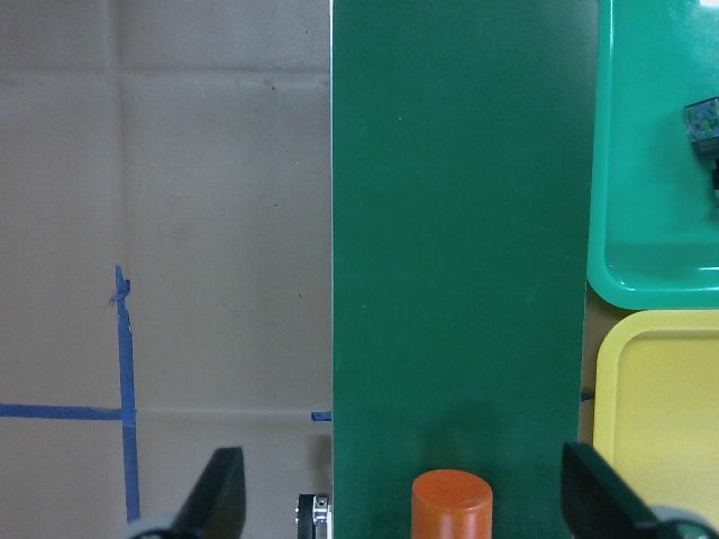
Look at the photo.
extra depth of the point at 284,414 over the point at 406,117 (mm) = 98
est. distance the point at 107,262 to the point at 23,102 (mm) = 125
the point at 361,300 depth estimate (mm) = 305
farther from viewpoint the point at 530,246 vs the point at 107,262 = point at 107,262
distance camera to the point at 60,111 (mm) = 365
